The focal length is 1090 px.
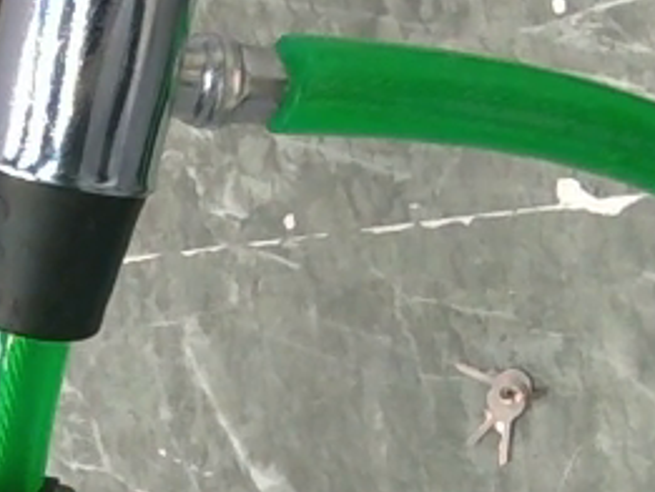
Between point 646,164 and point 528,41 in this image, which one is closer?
point 646,164

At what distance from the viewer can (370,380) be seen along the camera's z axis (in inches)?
19.29

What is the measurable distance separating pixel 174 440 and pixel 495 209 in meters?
0.184

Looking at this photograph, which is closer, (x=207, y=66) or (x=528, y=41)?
(x=207, y=66)

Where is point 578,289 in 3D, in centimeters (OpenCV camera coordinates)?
(9.4, 1.9, 45.9)

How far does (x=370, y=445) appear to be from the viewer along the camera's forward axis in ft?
1.584

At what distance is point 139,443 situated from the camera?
53.9 cm

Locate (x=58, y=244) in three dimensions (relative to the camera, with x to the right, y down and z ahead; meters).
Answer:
(-0.031, 0.000, 0.125)

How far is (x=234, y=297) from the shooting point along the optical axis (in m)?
0.533

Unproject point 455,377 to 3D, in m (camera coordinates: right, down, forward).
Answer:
(0.051, 0.056, 0.473)

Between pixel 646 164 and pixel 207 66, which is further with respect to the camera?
pixel 646 164

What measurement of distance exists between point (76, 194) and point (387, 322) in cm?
37.6

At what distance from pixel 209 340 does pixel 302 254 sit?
2.45 inches

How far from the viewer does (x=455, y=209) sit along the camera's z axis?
49.0 centimetres

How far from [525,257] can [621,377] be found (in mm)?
62

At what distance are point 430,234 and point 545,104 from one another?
0.333 m

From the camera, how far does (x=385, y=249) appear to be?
1.643 ft

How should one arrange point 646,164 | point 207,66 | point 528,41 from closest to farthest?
point 207,66 < point 646,164 < point 528,41

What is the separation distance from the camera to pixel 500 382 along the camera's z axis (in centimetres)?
46.2

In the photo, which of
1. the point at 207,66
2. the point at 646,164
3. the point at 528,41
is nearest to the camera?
the point at 207,66

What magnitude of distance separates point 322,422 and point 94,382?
13.6 cm

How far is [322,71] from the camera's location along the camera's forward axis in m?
0.143

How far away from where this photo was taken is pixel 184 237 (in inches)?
21.85
